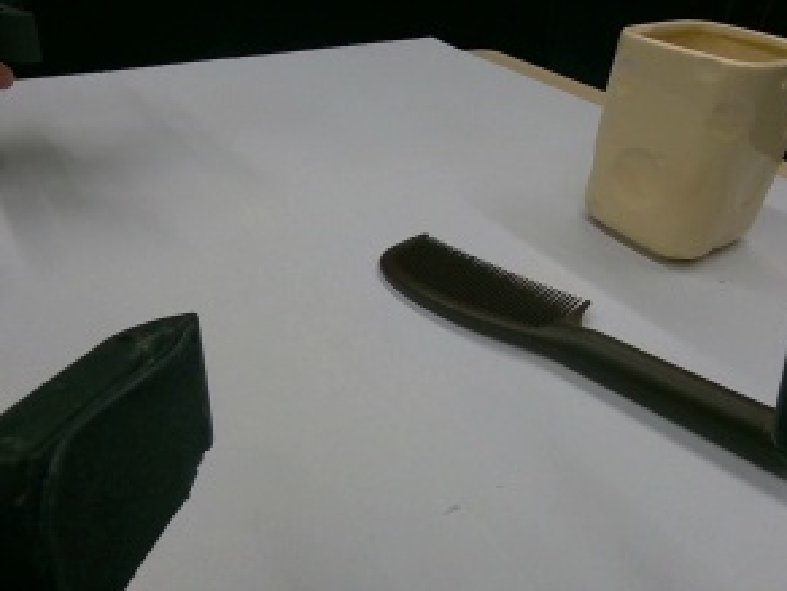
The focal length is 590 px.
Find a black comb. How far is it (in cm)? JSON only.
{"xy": [473, 292], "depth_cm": 28.2}
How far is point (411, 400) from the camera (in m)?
0.234
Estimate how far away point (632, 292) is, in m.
0.302
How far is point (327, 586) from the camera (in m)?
0.172
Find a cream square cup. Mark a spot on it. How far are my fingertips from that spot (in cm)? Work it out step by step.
Where the fingertips would meet: pixel (487, 333), depth: about 11.2 cm
Cream square cup: pixel (710, 79), depth: about 26.7 cm
Ahead = object depth - fingertip depth = 26.7 - 11.2 = 15.5 cm
Right of the fingertips: about 11.4 cm
Down from the fingertips: about -10.7 cm
Straight-line distance = sqrt(ahead^2 + right^2 + down^2) = sqrt(15.5^2 + 11.4^2 + (-10.7)^2) = 22.0 cm
